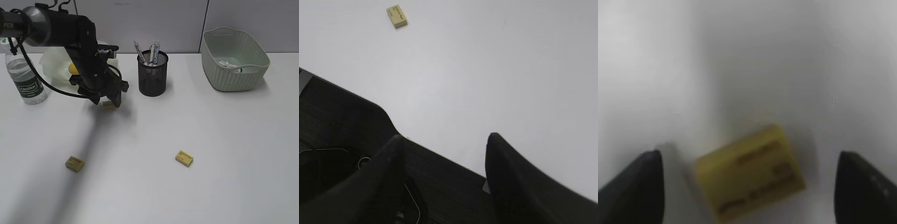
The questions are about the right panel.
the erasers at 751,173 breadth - 3 cm
